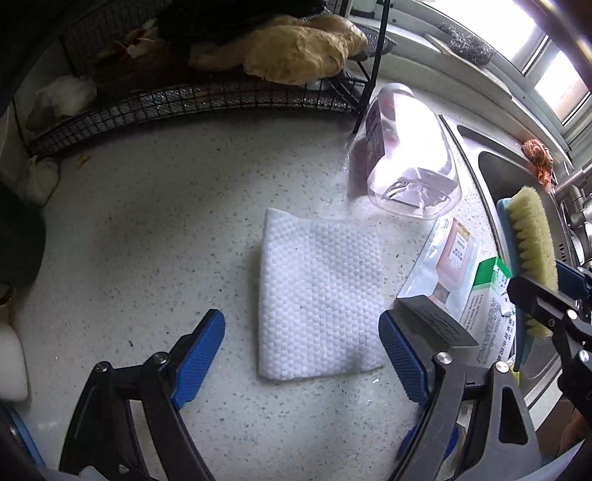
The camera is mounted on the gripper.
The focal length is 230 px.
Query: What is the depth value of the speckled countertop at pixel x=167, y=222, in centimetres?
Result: 13.4 centimetres.
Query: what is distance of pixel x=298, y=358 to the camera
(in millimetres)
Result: 116 millimetres.
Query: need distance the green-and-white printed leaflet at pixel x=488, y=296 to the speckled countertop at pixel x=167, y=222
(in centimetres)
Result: 24.2 centimetres.
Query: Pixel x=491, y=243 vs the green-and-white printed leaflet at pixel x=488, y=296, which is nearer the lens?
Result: The green-and-white printed leaflet at pixel x=488, y=296.
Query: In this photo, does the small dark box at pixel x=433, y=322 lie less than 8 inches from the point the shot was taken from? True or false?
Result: True.
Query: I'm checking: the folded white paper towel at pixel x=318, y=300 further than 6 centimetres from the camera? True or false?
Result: True.
